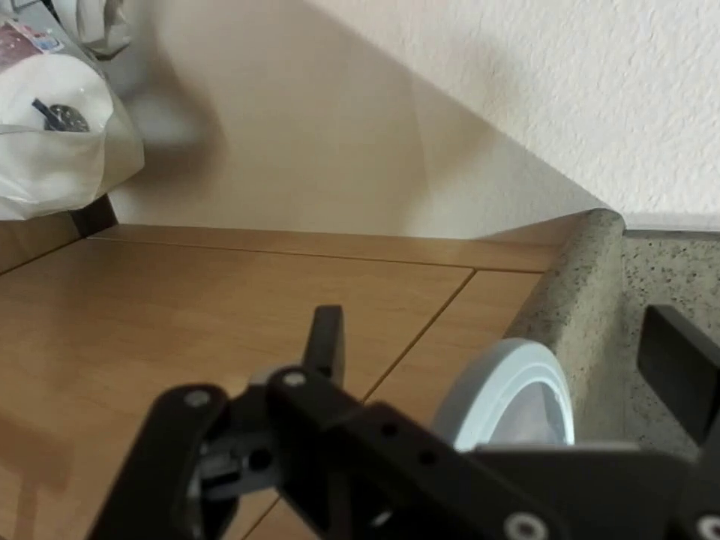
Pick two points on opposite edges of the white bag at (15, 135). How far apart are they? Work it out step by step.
Real size ≈ 12.1 cm
Endpoints: (2, 70), (31, 216)
Size in the image = √((31 − 2)² + (216 − 70)²) = 149 px
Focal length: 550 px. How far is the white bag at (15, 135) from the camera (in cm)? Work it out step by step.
Distance from the camera = focal length × real size ÷ size in the image = 550 × 12.1 ÷ 149 = 44.7 cm
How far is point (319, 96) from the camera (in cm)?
54.2
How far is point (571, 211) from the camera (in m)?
0.473
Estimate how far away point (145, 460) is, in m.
0.091
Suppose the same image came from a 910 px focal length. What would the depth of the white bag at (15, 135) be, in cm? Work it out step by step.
Distance from the camera = focal length × real size ÷ size in the image = 910 × 12.1 ÷ 149 = 73.9 cm
